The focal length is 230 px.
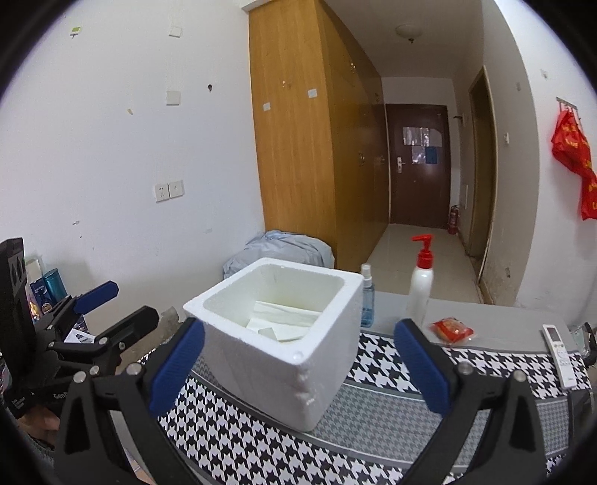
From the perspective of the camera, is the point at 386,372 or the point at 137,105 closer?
the point at 386,372

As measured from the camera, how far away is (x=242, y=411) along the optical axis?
0.272m

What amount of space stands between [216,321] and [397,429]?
0.274m

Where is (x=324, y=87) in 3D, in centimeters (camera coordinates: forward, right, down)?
(113.7, 15.6, -102.9)

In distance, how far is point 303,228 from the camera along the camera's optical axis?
5.294 ft

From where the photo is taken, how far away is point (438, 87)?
93.44 inches

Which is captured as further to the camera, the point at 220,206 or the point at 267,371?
the point at 220,206

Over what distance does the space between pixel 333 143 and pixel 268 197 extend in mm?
628

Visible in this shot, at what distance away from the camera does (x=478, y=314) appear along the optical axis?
1.270 ft

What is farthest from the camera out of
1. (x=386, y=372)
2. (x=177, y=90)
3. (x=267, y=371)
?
(x=177, y=90)

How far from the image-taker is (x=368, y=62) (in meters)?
2.044

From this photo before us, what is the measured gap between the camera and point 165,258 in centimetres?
106.2

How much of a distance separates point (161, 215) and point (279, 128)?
0.955 metres

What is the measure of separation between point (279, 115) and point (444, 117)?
2.923 m

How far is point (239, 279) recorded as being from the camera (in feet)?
1.064

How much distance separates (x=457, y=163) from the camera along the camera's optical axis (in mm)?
2738

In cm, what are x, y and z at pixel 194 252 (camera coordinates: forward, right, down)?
(122.7, -60.5, -1.0)

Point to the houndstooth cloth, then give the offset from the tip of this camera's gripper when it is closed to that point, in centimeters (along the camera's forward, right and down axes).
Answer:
[373, 422], offset (10.7, 10.0, 19.2)
